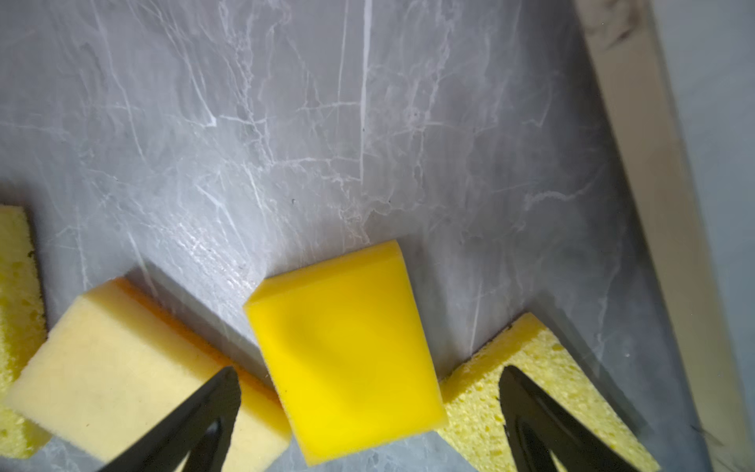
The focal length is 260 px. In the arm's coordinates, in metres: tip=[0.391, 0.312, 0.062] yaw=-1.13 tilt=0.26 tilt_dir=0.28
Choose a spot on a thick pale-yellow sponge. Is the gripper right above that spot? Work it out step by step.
Thick pale-yellow sponge: at (123, 359)
Going straight down, the gripper lands at: (368, 337)
Gap right in the picture ~ -0.112 m
Gap up in the picture ~ -0.010 m
Picture right, in the arm's axes = (cos(yaw), sin(yaw)) = (cos(-1.13), sin(-1.13)) = (0.427, -0.904)
Picture up, in the arm's axes = (-sin(yaw), cos(yaw)) = (0.904, 0.427)
Move = gap right * picture right + gap up * picture up = -0.112 * (0.427, -0.904) + (-0.010) * (0.904, 0.427) = (-0.057, 0.097) m
Goal = tip + move = (0.391, 0.312) + (-0.057, 0.097) = (0.334, 0.409) m
Distance to move = sqrt((-0.057)**2 + 0.097**2) = 0.113 m
Lined up (within 0.02 m)? 0.113 >= 0.02, so no
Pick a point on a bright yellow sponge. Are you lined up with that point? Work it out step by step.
Bright yellow sponge: at (347, 351)
Going straight down, the gripper lands at: (368, 337)
Gap right in the picture ~ -0.009 m
Gap up in the picture ~ -0.007 m
Picture right, in the arm's axes = (cos(yaw), sin(yaw)) = (cos(-1.13), sin(-1.13)) = (0.427, -0.904)
Picture up, in the arm's axes = (-sin(yaw), cos(yaw)) = (0.904, 0.427)
Move = gap right * picture right + gap up * picture up = -0.009 * (0.427, -0.904) + (-0.007) * (0.904, 0.427) = (-0.010, 0.005) m
Goal = tip + move = (0.391, 0.312) + (-0.010, 0.005) = (0.381, 0.317) m
Distance to move = sqrt((-0.010)**2 + 0.005**2) = 0.011 m
Lined up (within 0.02 m)? 0.011 < 0.02, so yes
